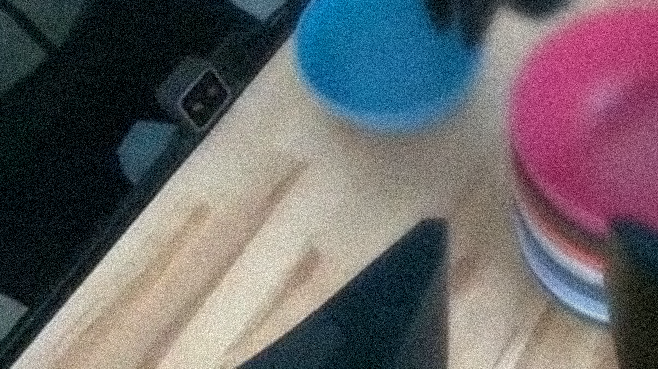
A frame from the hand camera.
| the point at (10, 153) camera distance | 923 millimetres |
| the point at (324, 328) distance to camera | 73 millimetres |
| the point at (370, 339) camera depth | 70 millimetres |
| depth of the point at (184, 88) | 591 millimetres |
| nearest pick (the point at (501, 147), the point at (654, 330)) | The point at (654, 330) |
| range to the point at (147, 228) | 606 millimetres |
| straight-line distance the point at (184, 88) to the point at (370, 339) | 542 millimetres |
